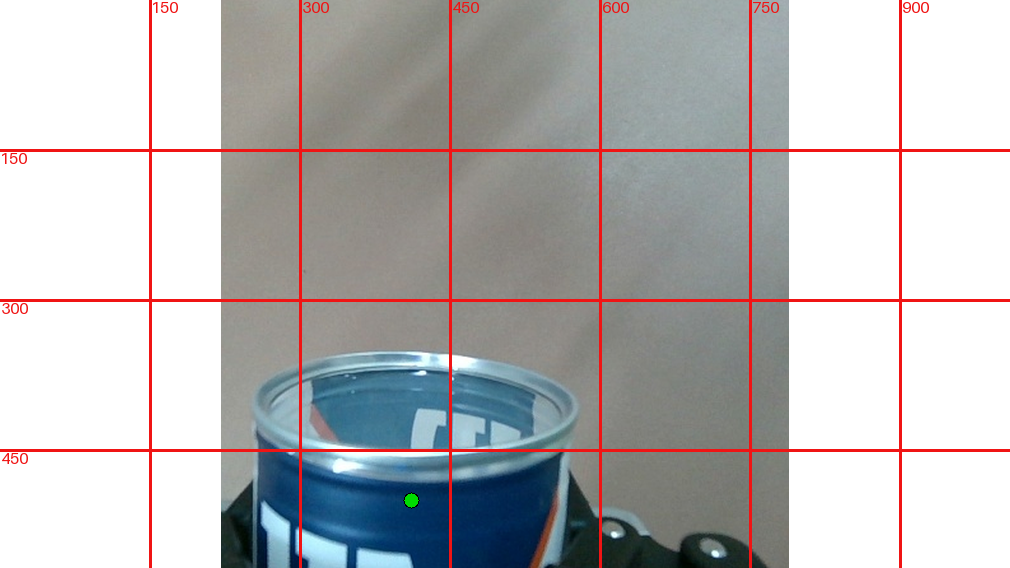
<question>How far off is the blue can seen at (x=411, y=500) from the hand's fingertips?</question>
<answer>about 80 mm</answer>
